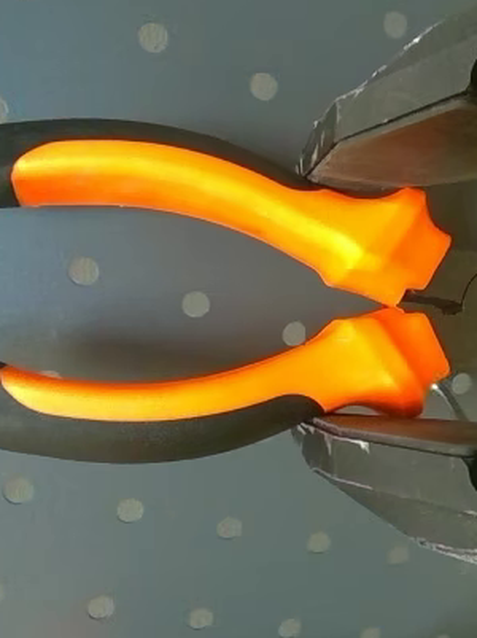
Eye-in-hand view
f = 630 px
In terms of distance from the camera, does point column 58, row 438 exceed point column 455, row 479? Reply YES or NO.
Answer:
YES.
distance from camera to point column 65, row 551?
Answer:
0.146 m.
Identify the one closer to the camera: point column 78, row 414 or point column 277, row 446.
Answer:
Point column 78, row 414.
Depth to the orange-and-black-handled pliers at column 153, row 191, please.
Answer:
0.122 m.
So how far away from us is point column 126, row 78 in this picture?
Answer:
0.132 m.
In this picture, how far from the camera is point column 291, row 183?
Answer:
0.124 m.
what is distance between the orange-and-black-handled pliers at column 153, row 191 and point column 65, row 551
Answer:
0.085 m.
